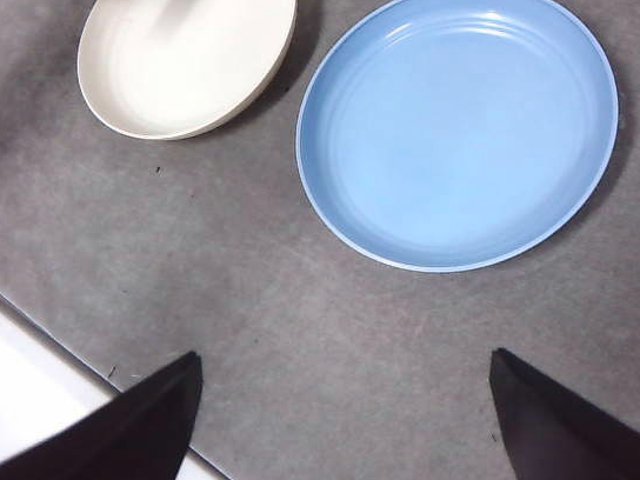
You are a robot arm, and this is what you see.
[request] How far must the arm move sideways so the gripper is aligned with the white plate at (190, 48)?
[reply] left: 12.8 cm
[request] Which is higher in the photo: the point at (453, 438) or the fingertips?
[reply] the fingertips
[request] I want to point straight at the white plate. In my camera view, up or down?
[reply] up
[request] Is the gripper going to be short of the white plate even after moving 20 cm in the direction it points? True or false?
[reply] true
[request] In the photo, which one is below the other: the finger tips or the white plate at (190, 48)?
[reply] the finger tips
